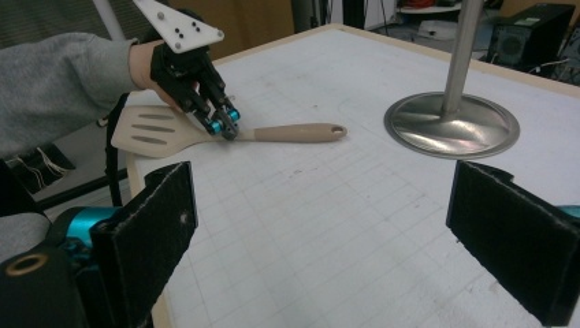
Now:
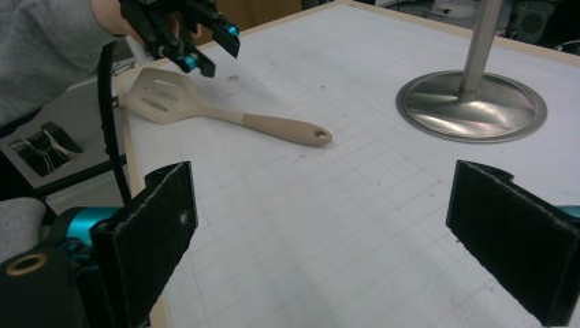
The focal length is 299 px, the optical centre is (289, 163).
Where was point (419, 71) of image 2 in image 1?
[405, 92]
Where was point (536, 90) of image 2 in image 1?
[510, 111]
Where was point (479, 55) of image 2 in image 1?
[457, 79]
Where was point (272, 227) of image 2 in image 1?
[270, 238]
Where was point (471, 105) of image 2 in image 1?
[452, 124]
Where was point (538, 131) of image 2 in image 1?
[512, 148]
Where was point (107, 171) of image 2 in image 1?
[100, 188]
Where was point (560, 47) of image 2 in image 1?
[538, 68]
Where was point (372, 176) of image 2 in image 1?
[363, 190]
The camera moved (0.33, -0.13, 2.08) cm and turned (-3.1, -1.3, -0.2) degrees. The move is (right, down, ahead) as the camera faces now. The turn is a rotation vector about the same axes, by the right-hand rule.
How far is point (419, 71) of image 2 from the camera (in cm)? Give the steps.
In image 1: (405, 92)
Lens distortion: small
Without the rotation = (405, 92) rotated by (3.1, 1.3, 0.2) degrees = (415, 74)
Disparity in x = 415 - 419 = -4 px, too small to triangulate
Estimated depth: about 40.0 cm
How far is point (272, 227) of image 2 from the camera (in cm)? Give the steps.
In image 1: (270, 238)
Lens distortion: small
Without the rotation = (270, 238) rotated by (3.1, 1.3, 0.2) degrees = (277, 221)
Disparity in y = 221 - 227 = -6 px, too small to triangulate
Estimated depth: about 24.8 cm
